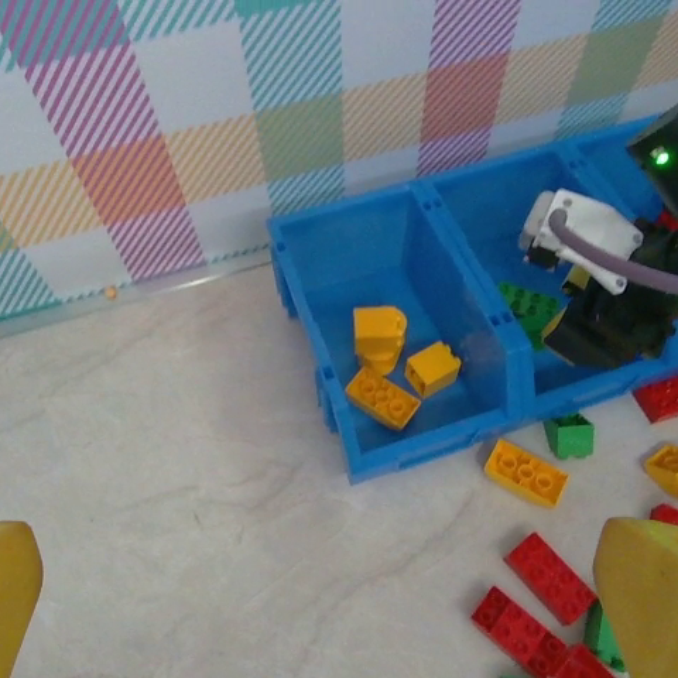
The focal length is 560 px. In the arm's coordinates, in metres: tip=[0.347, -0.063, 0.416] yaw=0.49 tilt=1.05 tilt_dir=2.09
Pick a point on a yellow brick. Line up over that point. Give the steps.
Yellow brick: at (370, 391)
Going straight down, the gripper lands at: (341, 674)
Gap right in the picture ≈ 0.036 m
Gap up in the picture ≈ 0.228 m
Picture right, in the arm's axes = (cos(yaw), sin(yaw)) = (cos(0.49), sin(0.49)) = (0.882, 0.471)
Picture up, in the arm's axes = (-sin(yaw), cos(yaw)) = (-0.471, 0.882)
Move = gap right × picture right + gap up × picture up = 0.036 × (0.882, 0.471) + 0.228 × (-0.471, 0.882) = (-0.076, 0.218) m
Goal = tip + move = (0.347, -0.063) + (-0.076, 0.218) = (0.271, 0.155) m
Length of the move = √((-0.076)² + 0.218²) = 0.231 m
Lined up before moving (within 0.02 m)? 0.231 ≥ 0.02, so no
